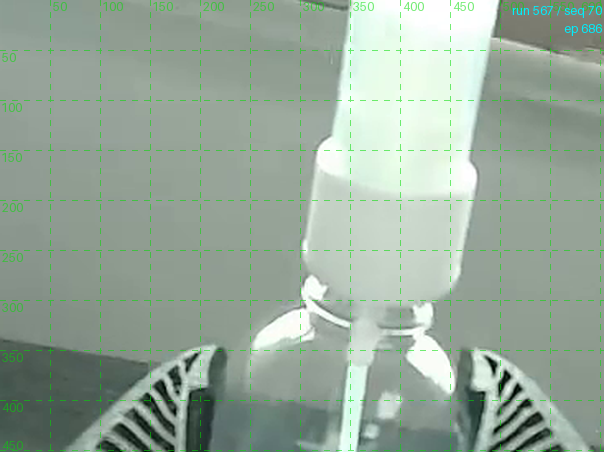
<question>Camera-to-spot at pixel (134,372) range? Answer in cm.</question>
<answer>around 52.1 centimetres</answer>
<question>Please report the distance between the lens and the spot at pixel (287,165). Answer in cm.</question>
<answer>around 48.4 centimetres</answer>
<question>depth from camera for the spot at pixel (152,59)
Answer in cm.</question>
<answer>around 46.5 centimetres</answer>
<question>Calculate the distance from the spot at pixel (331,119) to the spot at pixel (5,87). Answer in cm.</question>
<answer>around 20.2 centimetres</answer>
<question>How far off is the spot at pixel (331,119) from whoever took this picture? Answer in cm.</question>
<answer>around 47.3 centimetres</answer>
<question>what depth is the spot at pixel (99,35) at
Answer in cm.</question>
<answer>around 46.1 centimetres</answer>
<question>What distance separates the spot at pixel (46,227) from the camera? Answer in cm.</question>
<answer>around 50.0 centimetres</answer>
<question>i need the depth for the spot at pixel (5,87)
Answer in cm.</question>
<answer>around 47.2 centimetres</answer>
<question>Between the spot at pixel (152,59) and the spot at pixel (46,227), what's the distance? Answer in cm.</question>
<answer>around 13.2 centimetres</answer>
